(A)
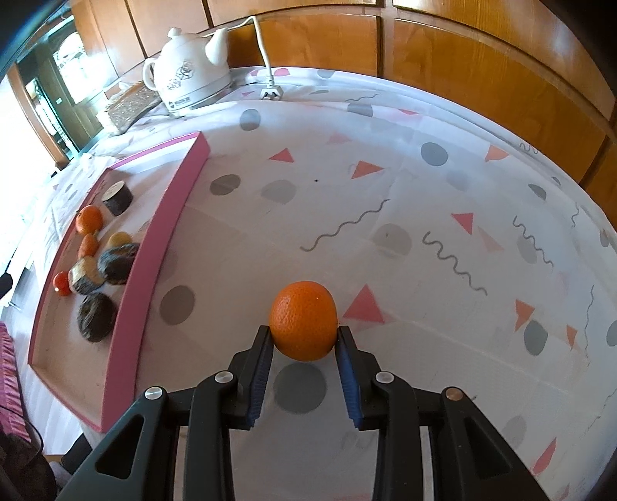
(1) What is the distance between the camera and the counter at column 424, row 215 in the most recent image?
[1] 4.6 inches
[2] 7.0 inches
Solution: [2] 7.0 inches
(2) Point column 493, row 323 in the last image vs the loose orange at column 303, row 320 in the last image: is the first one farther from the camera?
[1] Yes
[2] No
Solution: [1] Yes
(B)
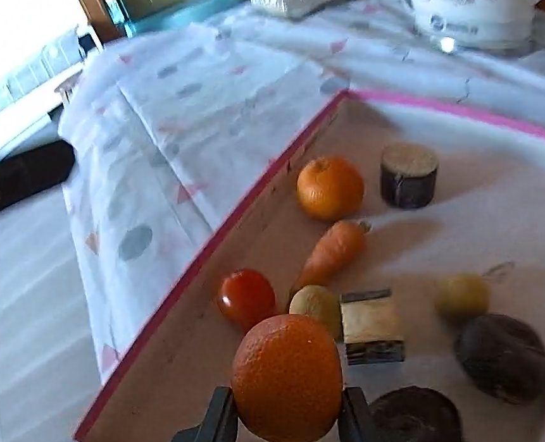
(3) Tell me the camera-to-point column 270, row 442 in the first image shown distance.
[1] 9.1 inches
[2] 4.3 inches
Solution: [2] 4.3 inches
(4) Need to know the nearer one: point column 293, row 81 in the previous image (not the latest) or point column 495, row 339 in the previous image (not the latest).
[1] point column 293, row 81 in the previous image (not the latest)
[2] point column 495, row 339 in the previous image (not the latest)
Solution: [2] point column 495, row 339 in the previous image (not the latest)
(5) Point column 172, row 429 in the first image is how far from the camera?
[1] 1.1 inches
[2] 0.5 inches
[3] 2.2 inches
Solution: [3] 2.2 inches
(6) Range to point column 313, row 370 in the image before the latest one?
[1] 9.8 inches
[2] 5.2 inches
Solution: [2] 5.2 inches
